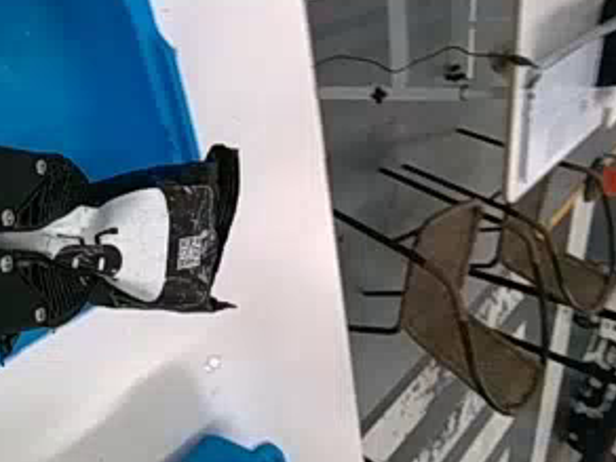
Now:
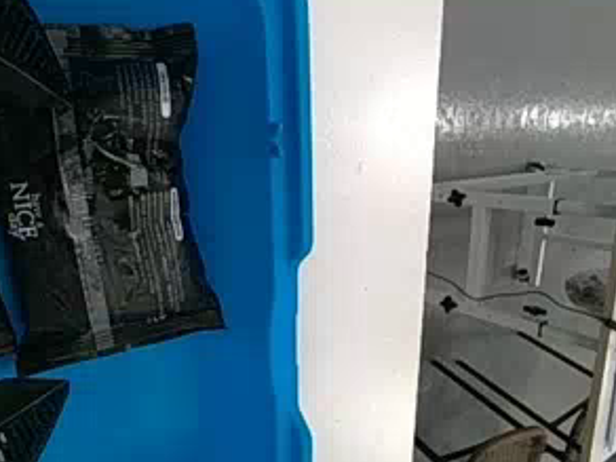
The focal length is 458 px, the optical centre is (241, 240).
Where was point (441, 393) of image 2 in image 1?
[395, 199]
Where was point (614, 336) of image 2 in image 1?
[521, 72]
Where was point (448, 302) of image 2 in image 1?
[378, 94]
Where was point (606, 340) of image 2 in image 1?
[513, 80]
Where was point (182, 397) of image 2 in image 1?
[69, 78]
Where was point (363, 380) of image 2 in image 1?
[256, 78]
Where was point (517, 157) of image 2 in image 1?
out of view
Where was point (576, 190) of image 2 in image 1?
out of view
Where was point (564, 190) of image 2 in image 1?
out of view
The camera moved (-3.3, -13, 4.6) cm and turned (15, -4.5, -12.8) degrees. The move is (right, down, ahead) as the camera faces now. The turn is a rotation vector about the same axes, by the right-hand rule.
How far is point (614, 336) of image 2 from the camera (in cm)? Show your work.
In image 1: (521, 72)
Lens distortion: too large to triangulate
Depth by eye ≈ 77.5 cm
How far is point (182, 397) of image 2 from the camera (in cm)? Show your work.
In image 1: (69, 78)
Lens distortion: small
Without the rotation = (69, 78) rotated by (-15, 4.5, 12.8) degrees = (142, 179)
Parallax in y = 179 - 397 = -218 px
Pixels from centre = 179 - 240 = -61 px
Depth = (focal length · move down - pixels from centre · move ahead) / parallax = (458 · (-13) - (-61) · 4.6) / (-218) = (-5954 - (-280.6)) / (-218) = -5673.4 / (-218) = 26.0 cm
